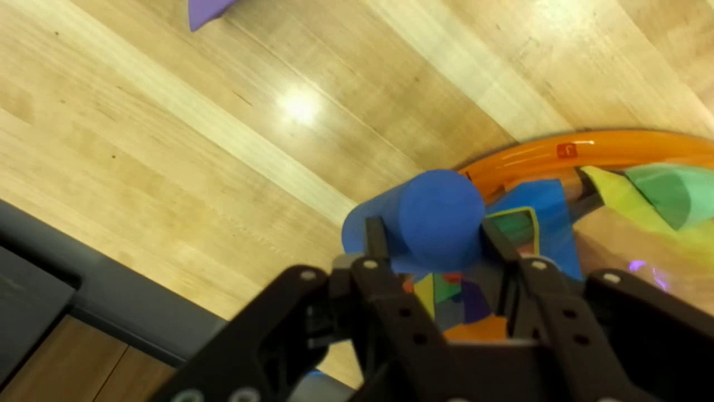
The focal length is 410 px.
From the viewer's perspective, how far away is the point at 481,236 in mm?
158

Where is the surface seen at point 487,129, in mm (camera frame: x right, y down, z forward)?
(78, -43, 246)

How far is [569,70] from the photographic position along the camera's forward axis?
0.22m

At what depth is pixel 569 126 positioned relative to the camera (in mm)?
238

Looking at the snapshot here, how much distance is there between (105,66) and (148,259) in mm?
173

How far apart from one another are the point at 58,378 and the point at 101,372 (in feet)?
0.59

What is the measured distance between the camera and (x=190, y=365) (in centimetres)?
8.4

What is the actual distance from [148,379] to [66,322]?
0.51 m

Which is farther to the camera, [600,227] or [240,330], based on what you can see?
[600,227]

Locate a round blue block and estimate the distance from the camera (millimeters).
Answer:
(443, 212), 153 millimeters

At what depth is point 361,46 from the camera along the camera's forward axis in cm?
22.7

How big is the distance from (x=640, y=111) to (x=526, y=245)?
107 mm

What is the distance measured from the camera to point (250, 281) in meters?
0.36

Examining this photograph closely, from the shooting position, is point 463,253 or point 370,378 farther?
point 463,253

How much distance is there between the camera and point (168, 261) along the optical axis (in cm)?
35.6

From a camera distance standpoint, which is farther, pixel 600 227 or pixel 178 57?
pixel 178 57

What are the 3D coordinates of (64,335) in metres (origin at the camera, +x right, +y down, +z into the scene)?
(-1.475, 0.676, 2.063)

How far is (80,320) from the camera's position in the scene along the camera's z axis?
217.1cm
